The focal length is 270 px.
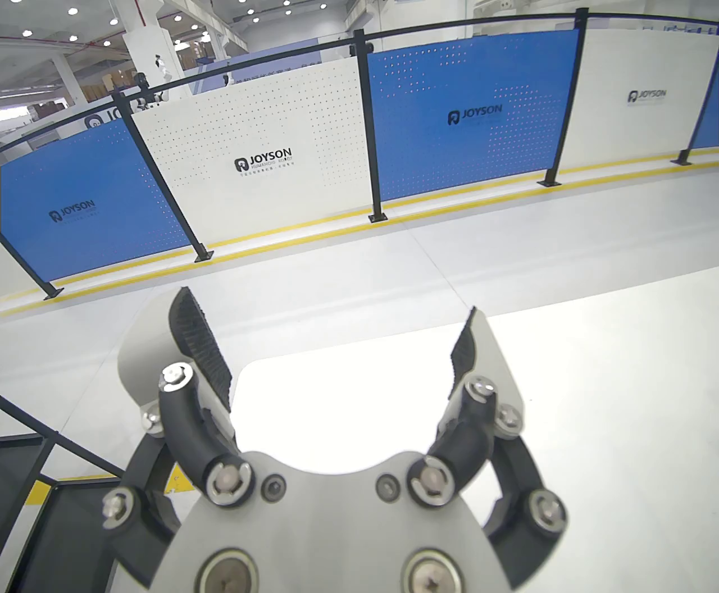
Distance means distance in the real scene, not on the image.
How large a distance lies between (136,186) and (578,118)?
318.1cm

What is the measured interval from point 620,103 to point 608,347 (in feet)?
8.806

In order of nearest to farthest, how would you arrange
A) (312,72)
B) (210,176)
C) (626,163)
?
(312,72), (210,176), (626,163)

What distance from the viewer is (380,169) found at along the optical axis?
1.887 metres

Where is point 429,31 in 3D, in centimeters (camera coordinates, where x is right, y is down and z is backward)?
(52.3, -156.3, -145.6)

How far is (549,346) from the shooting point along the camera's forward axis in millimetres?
396

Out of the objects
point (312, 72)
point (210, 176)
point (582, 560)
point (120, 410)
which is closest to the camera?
point (582, 560)

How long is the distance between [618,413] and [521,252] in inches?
57.32

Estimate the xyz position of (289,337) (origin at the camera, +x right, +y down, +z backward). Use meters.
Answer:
(-0.263, 0.194, -1.379)

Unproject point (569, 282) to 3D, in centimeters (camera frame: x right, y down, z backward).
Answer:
(115.5, -8.9, -130.2)

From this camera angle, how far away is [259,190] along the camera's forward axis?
6.215 feet

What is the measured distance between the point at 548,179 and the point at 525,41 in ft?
3.247

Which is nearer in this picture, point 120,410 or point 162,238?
point 120,410

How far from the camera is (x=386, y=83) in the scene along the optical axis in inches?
61.86

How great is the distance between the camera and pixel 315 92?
1.562 meters

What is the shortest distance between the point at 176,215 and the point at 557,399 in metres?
2.301

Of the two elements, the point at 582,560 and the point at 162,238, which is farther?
the point at 162,238

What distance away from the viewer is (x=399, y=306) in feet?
4.543

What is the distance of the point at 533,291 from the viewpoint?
1.298 m

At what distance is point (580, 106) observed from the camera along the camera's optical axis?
1.768 metres

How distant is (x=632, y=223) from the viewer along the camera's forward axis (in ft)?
5.048

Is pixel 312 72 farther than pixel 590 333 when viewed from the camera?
Yes

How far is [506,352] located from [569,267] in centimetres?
139.3
